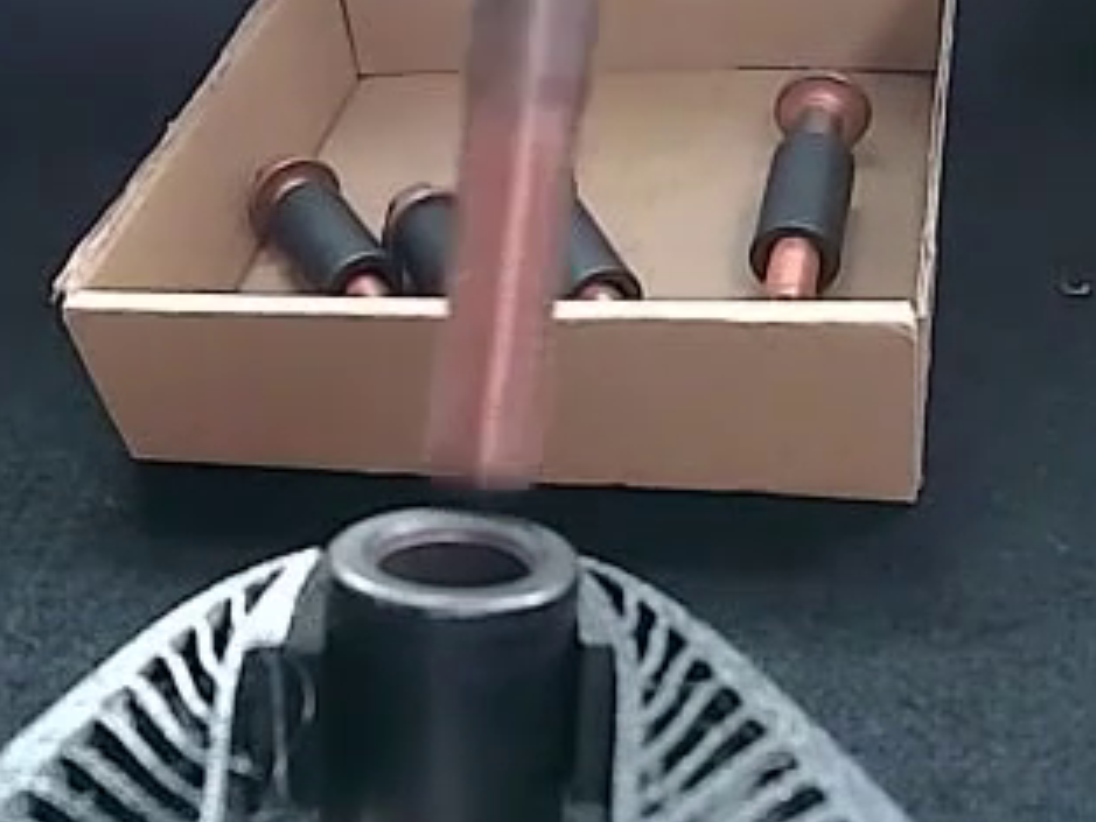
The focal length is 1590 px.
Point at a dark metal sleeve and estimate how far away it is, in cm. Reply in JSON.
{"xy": [453, 606], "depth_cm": 11.2}
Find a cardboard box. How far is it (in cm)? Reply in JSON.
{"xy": [702, 386], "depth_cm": 26.8}
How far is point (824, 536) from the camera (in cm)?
28.3
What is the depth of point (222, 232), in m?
0.355
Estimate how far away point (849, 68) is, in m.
0.389
